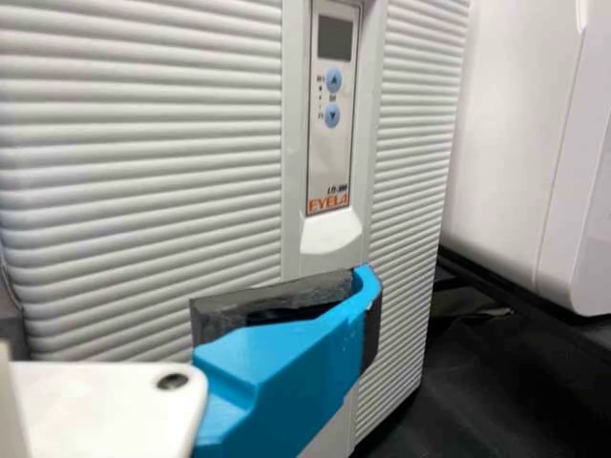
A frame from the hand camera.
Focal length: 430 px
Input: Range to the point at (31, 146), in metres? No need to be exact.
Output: About 0.15 metres
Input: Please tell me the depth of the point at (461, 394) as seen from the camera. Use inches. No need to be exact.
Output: About 17 inches
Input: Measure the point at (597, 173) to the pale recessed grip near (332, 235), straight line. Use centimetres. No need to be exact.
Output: About 17 centimetres
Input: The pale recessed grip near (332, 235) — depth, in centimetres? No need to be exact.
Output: About 27 centimetres
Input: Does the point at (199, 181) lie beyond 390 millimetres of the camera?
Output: No
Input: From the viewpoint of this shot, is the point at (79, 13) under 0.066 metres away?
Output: No
